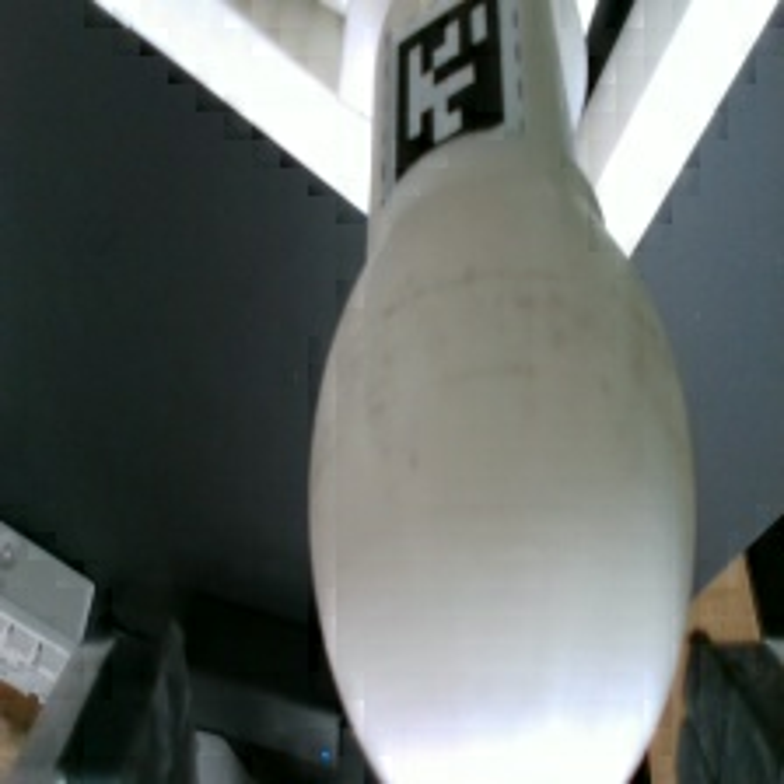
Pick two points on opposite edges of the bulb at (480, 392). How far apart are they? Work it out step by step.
True size ≈ 5.0 cm
Edge pixels: (320, 392), (680, 392)
Apparent size = 680 - 320 = 360 px
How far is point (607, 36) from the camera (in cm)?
19.5
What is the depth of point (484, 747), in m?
0.07
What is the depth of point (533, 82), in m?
0.09
